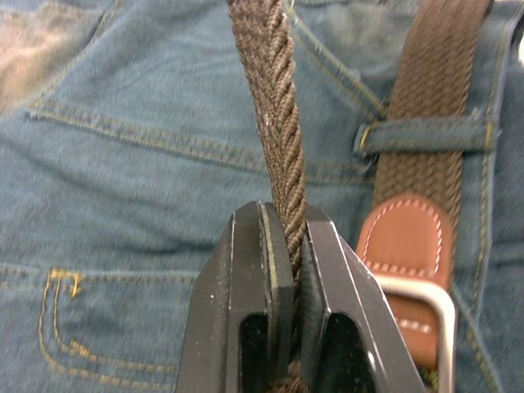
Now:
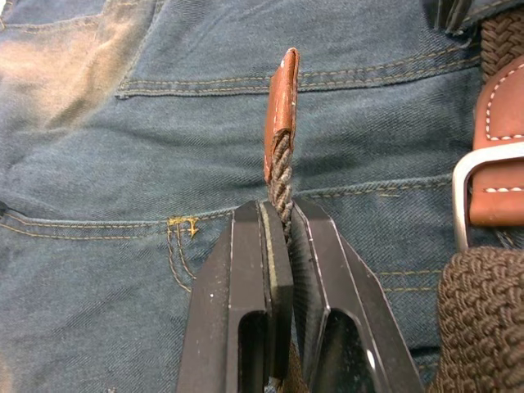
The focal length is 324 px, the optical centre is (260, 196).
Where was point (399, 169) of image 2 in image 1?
hidden
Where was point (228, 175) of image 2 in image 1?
[129, 235]
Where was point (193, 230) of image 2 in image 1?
[76, 289]
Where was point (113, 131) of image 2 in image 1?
[12, 151]
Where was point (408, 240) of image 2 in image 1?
hidden
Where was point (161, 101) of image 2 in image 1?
[77, 134]
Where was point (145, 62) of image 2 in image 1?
[69, 85]
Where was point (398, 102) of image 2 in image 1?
hidden
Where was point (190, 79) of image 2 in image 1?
[114, 118]
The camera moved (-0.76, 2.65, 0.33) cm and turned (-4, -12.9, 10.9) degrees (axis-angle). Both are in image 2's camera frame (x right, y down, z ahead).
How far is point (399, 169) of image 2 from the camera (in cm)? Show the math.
Same point in image 1: hidden, so can't triangulate
Estimated depth ≈ 12.9 cm
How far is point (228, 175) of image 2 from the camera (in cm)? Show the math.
Same point in image 1: (129, 235)
Lens distortion: small
With the camera's turn undone = (129, 235) rotated by (4, 12.9, -10.9) degrees = (215, 226)
Parallax in y = 226 - 175 = 51 px
Pixels from centre = 226 - 196 = 30 px
Depth = (focal length * move down - pixels from centre * move ahead) / parallax = (324 * 2.65 - 30 * 0.33) / 51 = (858.6 - 9.9) / 51 = 848.7 / 51 = 16.6 cm
